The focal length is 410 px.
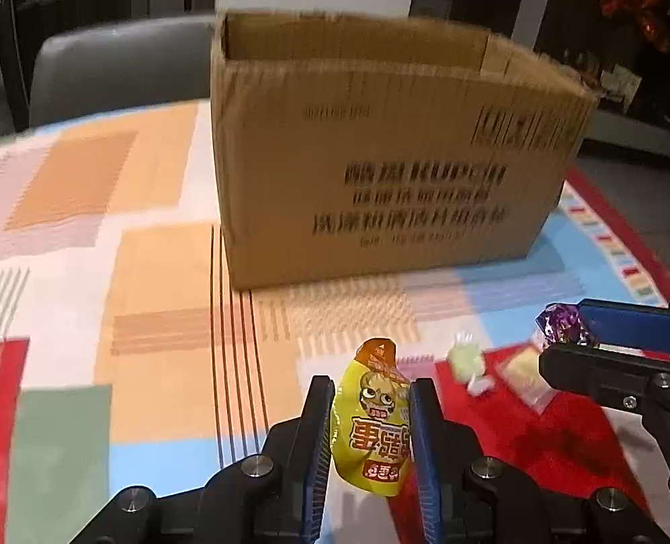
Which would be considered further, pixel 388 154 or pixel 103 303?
pixel 103 303

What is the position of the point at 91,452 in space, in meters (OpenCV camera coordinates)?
(-0.136, 0.096, 0.183)

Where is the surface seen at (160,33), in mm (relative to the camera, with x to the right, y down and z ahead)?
(-259, -342, 487)

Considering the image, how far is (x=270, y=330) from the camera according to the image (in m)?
0.252

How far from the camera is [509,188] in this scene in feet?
0.815

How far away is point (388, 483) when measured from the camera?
0.344ft

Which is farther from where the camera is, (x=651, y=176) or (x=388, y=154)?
(x=651, y=176)

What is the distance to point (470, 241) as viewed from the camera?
28.0 centimetres

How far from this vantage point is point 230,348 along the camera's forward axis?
24.0 cm

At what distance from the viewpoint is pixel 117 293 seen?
0.261 meters

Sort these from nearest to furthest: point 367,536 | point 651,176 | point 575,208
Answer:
1. point 367,536
2. point 575,208
3. point 651,176

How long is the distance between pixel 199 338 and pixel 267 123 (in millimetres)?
135

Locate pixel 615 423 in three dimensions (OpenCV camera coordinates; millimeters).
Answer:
(183, 100, 213)

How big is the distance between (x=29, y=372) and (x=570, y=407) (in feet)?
1.148

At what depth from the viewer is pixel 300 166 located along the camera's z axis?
20.7 cm

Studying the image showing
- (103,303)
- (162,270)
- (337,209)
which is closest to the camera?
(337,209)

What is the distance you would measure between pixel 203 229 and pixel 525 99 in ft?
0.807

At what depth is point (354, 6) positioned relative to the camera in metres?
1.072

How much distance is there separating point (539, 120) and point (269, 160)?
157 millimetres

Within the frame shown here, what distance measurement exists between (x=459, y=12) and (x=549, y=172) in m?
3.258

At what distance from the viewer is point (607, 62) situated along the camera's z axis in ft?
6.349

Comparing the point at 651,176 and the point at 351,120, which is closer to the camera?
the point at 351,120

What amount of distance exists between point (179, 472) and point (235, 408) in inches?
1.89
